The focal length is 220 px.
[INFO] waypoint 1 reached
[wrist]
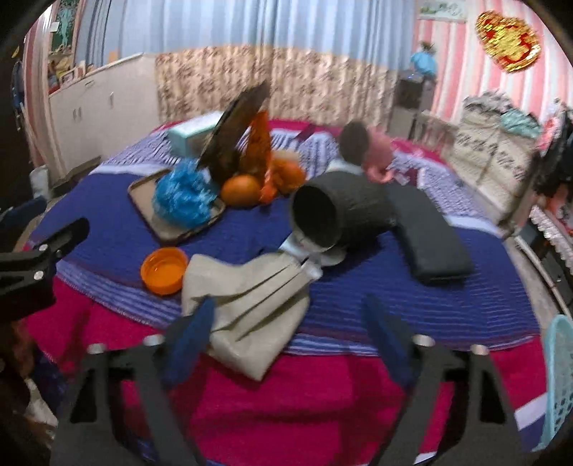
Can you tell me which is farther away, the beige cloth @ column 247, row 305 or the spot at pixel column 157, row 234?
the spot at pixel column 157, row 234
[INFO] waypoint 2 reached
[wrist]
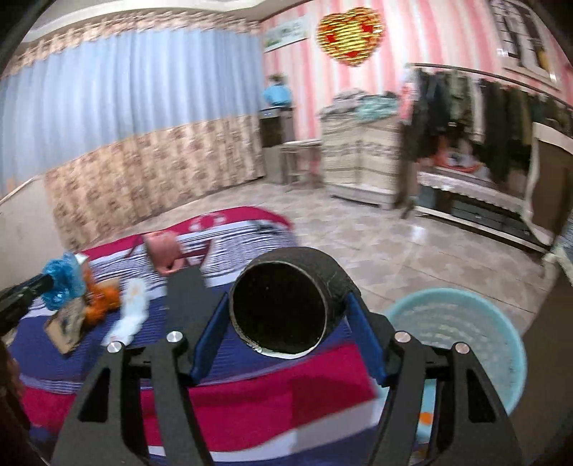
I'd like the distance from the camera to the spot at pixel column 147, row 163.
193.2 cm
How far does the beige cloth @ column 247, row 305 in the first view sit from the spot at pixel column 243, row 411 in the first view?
6.2 cm
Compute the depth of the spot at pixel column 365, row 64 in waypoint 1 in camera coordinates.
185.6 cm
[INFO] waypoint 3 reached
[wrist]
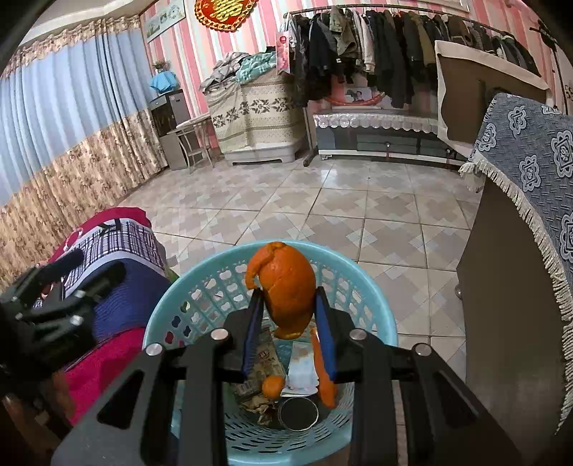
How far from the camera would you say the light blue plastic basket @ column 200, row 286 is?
25.6 cm
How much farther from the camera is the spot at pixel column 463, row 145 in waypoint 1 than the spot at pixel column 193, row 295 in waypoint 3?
107.2 cm
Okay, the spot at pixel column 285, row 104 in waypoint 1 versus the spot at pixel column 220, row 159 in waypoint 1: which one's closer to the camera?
the spot at pixel column 220, row 159 in waypoint 1
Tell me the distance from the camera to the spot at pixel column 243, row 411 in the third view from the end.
8.8 cm
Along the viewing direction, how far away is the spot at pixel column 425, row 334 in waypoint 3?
55.6 cm
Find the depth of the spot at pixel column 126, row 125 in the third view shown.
187.7 cm
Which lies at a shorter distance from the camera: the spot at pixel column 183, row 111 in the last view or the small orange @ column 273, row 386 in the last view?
the small orange @ column 273, row 386 in the last view
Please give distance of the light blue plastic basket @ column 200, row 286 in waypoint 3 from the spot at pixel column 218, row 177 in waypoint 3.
180.8 cm
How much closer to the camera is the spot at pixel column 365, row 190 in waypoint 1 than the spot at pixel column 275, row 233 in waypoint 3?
92.4 cm
